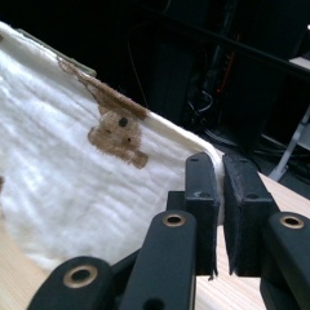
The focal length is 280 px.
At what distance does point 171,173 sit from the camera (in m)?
0.148

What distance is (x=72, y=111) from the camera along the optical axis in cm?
17.9

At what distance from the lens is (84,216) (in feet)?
0.602

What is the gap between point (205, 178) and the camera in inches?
3.35

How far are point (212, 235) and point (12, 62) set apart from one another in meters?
0.180

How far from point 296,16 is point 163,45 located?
2.274 ft

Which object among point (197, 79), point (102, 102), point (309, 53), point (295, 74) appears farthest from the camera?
point (197, 79)

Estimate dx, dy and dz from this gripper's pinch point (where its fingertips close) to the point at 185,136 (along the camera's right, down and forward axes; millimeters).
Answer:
(-8, -15, 23)

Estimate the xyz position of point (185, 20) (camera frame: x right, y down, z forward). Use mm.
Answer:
(154, -672, 1383)

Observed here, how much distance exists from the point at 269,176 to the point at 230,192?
1799 millimetres

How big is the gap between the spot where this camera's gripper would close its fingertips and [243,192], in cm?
3.6

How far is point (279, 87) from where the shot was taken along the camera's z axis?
1414 millimetres

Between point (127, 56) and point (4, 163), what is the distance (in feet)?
4.974

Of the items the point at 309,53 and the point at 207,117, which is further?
the point at 207,117

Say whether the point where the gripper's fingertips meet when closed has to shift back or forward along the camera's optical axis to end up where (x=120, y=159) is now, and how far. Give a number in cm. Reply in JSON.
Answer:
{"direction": "forward", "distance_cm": 5.8}

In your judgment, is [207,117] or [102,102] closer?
[102,102]

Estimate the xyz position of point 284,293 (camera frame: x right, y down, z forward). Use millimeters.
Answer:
(30, 32, 61)

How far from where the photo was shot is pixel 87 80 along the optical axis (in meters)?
0.172

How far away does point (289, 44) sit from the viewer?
4.524 ft

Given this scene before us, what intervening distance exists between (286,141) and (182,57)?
101.1 centimetres

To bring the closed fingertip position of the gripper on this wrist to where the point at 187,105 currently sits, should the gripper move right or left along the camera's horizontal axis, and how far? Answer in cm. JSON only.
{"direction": "right", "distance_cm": 17.6}

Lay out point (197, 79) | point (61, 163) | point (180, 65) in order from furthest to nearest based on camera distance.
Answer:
point (197, 79), point (180, 65), point (61, 163)

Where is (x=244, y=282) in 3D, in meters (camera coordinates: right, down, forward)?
(0.119, 0.169, 0.359)

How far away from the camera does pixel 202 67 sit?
65.77 inches

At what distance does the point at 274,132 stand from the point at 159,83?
3.072 feet

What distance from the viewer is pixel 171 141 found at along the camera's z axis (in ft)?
0.462

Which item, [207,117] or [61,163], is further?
[207,117]
